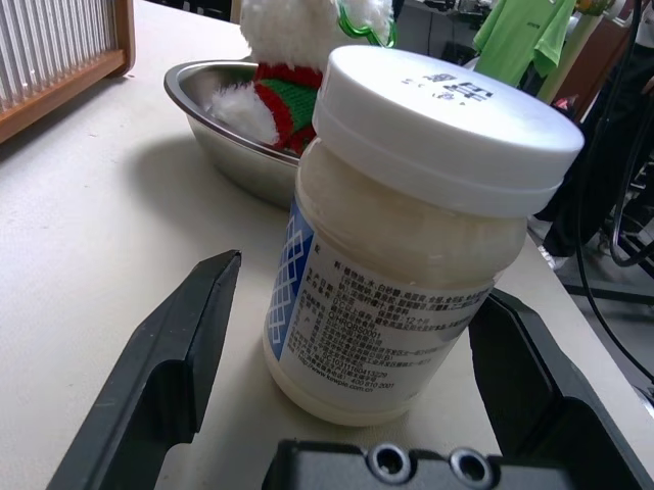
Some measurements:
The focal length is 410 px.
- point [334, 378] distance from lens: 10.5 cm
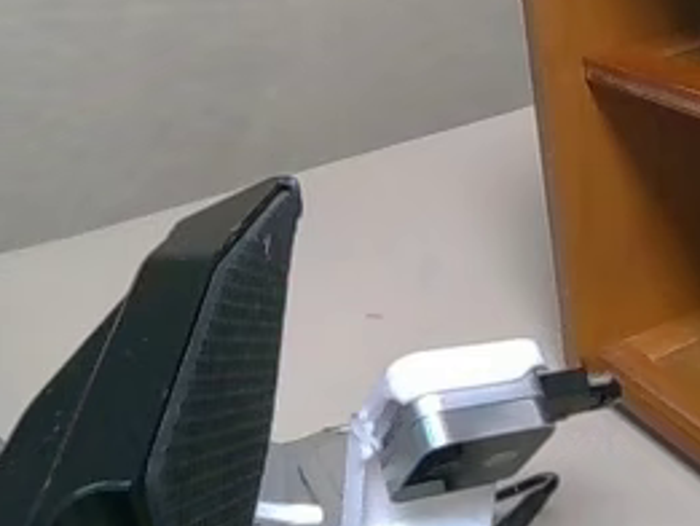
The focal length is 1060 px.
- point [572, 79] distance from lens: 38.8 cm
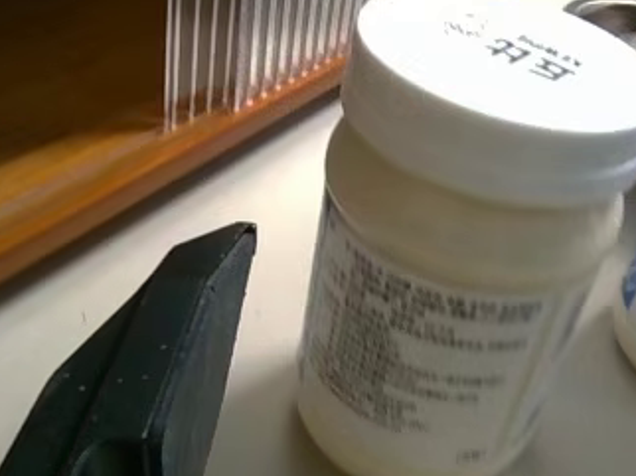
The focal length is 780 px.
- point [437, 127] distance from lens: 12.3 cm
